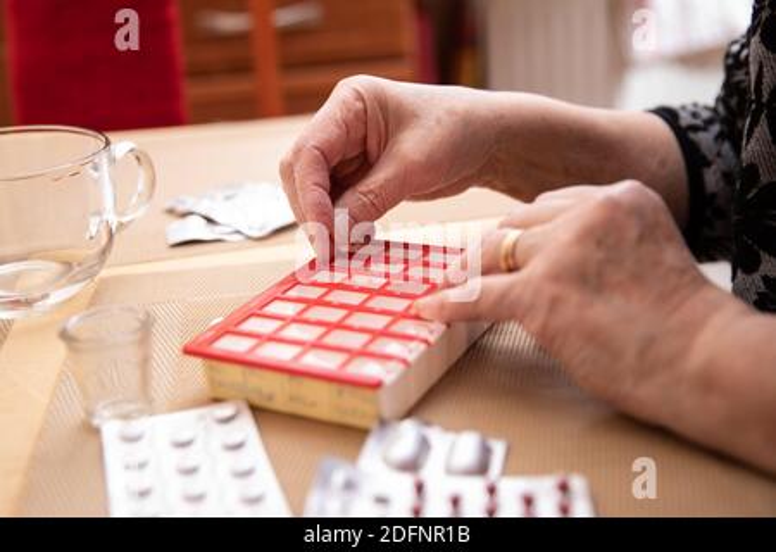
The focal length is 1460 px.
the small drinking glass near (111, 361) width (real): 4.3 centimetres
